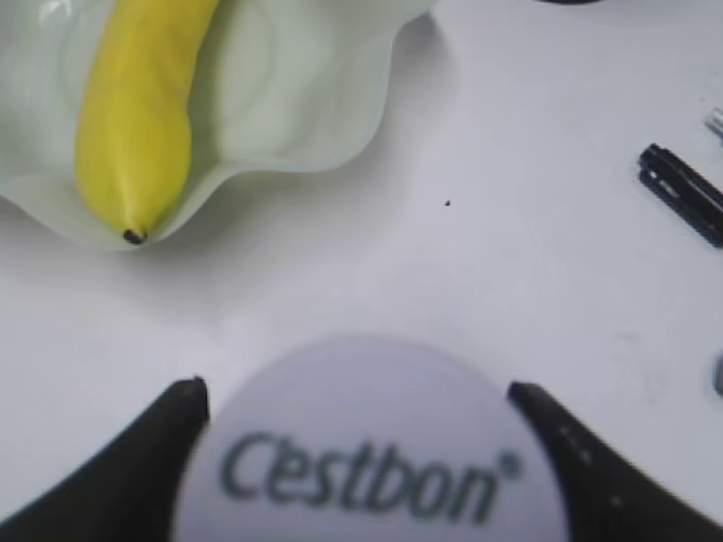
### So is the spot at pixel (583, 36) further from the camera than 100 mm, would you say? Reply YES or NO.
YES

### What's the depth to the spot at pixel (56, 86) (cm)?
27.3 cm, roughly.

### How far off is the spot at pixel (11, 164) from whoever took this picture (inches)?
I'd estimate 9.5 in.

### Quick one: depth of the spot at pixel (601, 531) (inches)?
3.1 in from the camera.

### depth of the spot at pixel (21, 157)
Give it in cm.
24.9 cm.

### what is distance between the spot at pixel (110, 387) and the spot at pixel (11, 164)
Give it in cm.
Roughly 8.8 cm in a straight line.

